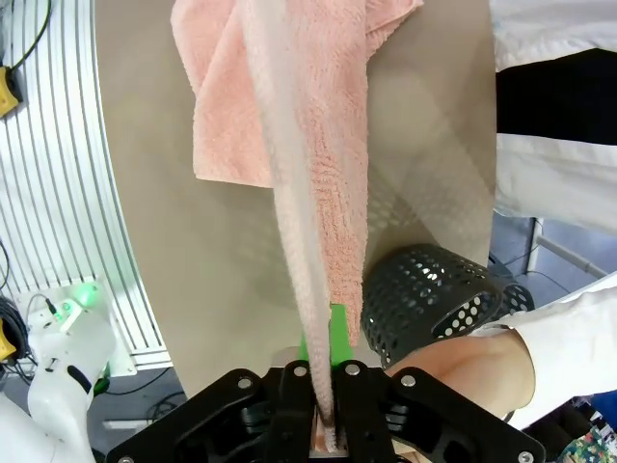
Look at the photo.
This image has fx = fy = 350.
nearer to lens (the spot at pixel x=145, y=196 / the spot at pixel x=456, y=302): the spot at pixel x=456, y=302
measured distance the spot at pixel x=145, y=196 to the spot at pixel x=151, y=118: 106 millimetres
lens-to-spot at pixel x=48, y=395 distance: 392 millimetres
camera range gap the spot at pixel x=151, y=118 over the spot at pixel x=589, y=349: 187 millimetres
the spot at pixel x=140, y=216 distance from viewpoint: 442 millimetres
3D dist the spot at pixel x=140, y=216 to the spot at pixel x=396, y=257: 381 millimetres
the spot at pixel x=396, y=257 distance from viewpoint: 524 millimetres
